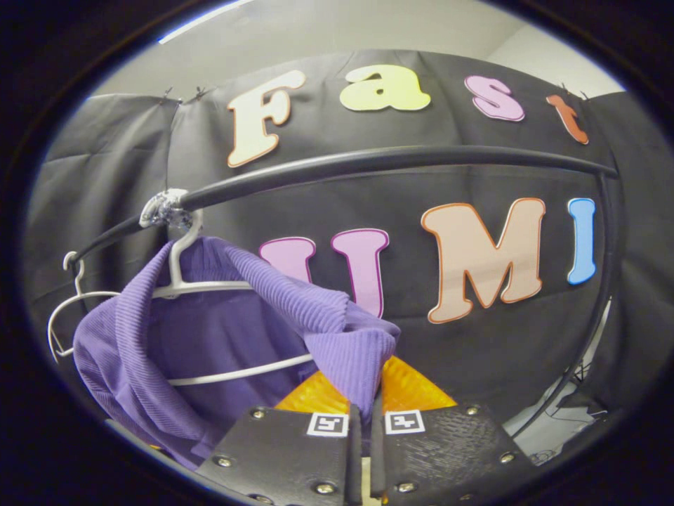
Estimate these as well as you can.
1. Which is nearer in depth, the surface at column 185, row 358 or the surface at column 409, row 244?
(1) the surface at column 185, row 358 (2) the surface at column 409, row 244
1
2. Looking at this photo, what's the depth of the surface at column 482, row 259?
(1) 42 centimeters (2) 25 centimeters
1
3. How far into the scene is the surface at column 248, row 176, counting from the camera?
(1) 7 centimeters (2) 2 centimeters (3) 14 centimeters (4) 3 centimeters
3
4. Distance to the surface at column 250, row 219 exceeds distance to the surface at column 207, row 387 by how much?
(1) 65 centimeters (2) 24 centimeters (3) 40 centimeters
3
